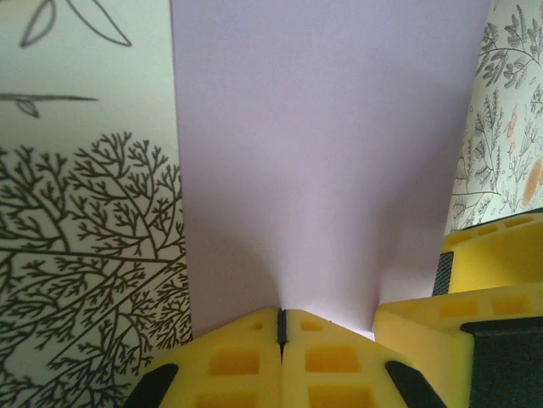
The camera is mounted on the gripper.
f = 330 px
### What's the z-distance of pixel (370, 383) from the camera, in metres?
I'd say 0.058 metres.

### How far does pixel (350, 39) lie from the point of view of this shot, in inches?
The depth is 3.3 inches.

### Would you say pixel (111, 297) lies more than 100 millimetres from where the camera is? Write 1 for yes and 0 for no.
0

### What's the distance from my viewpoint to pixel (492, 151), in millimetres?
About 183 millimetres from the camera.

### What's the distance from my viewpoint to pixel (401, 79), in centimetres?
Looks like 10.2 centimetres.

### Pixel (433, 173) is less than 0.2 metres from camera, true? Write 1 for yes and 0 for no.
1

